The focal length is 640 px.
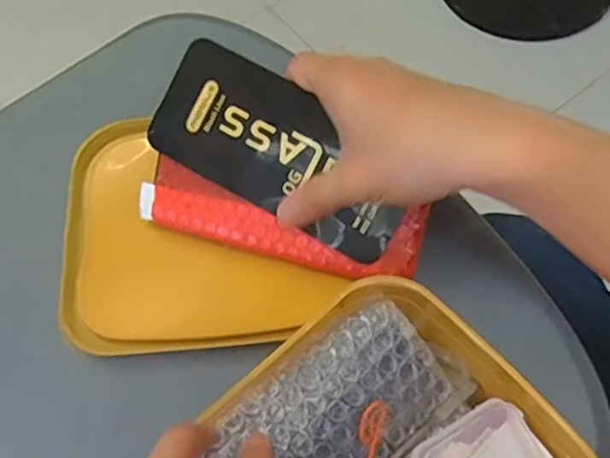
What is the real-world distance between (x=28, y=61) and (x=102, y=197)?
1.279 metres

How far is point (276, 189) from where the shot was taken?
38.0 cm

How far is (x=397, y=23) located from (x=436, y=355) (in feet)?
4.164

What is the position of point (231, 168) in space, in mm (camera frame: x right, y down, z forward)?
(-44, -36, 385)

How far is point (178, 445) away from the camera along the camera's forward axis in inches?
9.71

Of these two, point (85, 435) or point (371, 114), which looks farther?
point (85, 435)

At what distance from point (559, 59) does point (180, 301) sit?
1.214m

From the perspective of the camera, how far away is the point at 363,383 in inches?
12.15

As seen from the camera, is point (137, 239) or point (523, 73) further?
point (523, 73)

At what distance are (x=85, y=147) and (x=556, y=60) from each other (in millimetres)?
1190

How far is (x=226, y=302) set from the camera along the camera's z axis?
15.42 inches

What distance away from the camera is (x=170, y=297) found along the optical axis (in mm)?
395

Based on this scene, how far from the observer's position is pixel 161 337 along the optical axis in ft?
1.264

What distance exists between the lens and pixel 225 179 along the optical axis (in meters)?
0.387

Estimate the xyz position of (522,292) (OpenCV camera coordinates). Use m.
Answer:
(0.132, 0.039, 0.386)

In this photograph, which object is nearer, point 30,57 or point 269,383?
point 269,383

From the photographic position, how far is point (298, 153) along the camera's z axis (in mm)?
373

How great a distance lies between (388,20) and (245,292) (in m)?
1.232

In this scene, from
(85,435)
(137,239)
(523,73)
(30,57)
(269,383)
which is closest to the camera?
(269,383)

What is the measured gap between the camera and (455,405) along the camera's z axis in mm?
325

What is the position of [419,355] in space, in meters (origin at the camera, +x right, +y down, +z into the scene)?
(0.058, 0.064, 0.324)

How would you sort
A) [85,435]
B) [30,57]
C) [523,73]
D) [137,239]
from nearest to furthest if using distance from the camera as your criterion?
[85,435], [137,239], [523,73], [30,57]

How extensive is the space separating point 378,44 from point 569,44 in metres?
0.411
